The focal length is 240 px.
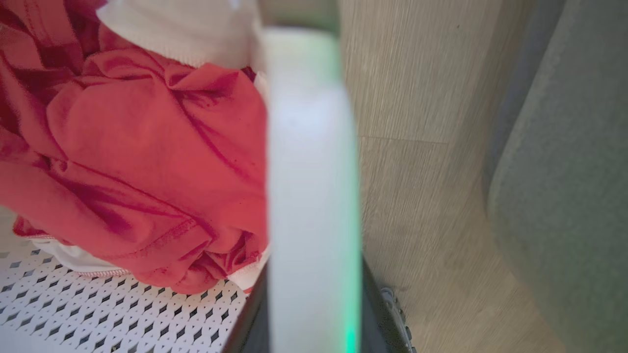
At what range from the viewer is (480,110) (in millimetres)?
271

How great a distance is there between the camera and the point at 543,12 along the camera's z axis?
0.506ft

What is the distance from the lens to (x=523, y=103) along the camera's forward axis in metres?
0.155

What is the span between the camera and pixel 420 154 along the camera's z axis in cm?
30.0

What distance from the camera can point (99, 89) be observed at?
0.539ft

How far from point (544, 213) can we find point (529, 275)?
1.71 inches

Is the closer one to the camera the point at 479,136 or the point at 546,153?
the point at 546,153

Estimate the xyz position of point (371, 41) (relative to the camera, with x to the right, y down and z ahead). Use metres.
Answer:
(0.061, -0.142, 0.254)

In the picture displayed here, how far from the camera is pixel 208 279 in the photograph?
21.5 cm

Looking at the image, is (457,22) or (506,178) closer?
(506,178)

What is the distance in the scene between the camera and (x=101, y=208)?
0.172 meters

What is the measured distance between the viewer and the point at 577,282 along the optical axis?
0.357ft

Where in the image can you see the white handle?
(308,172)

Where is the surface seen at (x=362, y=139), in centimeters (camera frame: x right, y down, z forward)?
(6.1, -4.4, 29.8)

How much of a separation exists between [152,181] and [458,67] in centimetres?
31.1

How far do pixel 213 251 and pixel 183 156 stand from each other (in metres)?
0.086

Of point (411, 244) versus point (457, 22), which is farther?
point (411, 244)

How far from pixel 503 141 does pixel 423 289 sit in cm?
32.5
